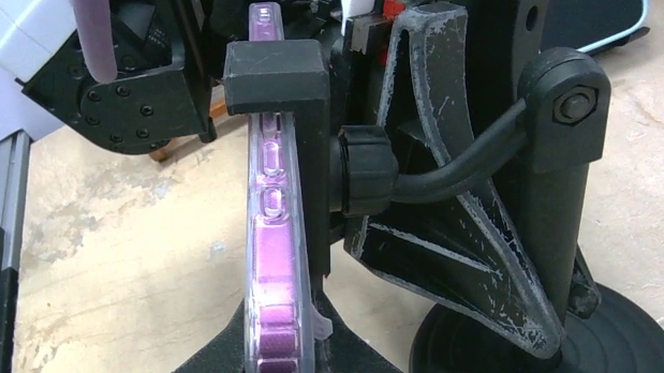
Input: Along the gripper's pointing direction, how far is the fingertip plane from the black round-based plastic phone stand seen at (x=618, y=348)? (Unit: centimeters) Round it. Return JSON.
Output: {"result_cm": 1}
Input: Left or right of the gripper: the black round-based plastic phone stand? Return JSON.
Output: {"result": "right"}
